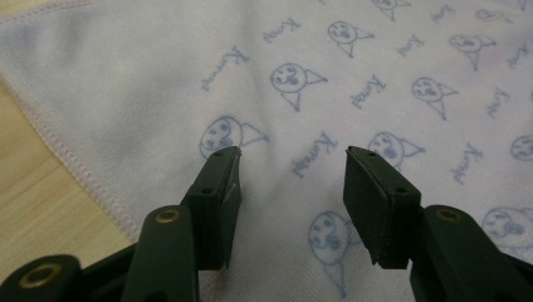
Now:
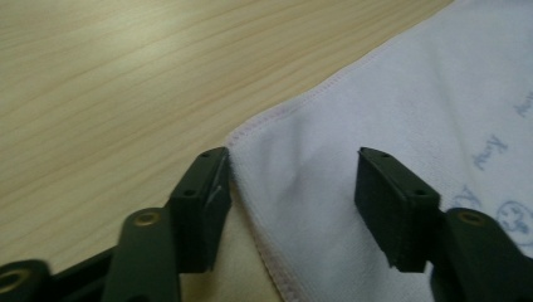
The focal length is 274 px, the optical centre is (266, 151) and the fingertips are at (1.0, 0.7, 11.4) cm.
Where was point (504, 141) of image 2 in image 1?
[298, 22]
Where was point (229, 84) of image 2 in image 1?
out of view
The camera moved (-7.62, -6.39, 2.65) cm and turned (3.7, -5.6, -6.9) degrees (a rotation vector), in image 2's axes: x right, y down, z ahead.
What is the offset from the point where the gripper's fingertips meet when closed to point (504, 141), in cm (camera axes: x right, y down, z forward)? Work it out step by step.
Match in image 1: (298, 22)
Lens distortion: small
Corrected for the turn = (298, 22) rotated by (-3.7, 5.6, 6.9) degrees = (338, 47)
Disparity in x = 338 − 504 = -166 px
Pixels from centre = 338 − 266 = 72 px
Depth = (focal length × move right − pixels from centre × move ahead) / disparity = (274 × (-7.62) − 72 × 2.65) / (-166) = (-2087.88 − 190.8) / (-166) = -2278.68 / (-166) = 13.7 cm
Right of the camera = (x − centre x) × depth / focal length = (504 − 266) × 13.7 / 274 = 11.9 cm
Down from the camera = (y − centre y) × depth / focal length = (141 − 151) × 13.7 / 274 = -0.5 cm
From the fingertips = (right, down, depth) − fingertips = (11.9, -0.5, 13.7) − (1.0, 0.7, 11.4) = (10.9, -1.2, 2.3) cm
Between the fingers? no
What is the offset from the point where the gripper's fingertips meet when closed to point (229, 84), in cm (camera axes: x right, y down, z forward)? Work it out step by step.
Match in image 1: out of view, so can't triangulate
Depth ≈ 13.9 cm
Right of the camera = (x − centre x) × depth / focal length = (229 − 266) × 13.9 / 274 = -1.9 cm
Down from the camera = (y − centre y) × depth / focal length = (84 − 151) × 13.9 / 274 = -3.4 cm
From the fingertips = (right, down, depth) − fingertips = (-1.9, -3.4, 13.9) − (1.0, 0.7, 11.4) = (-2.9, -4.1, 2.5) cm
Between the fingers? no
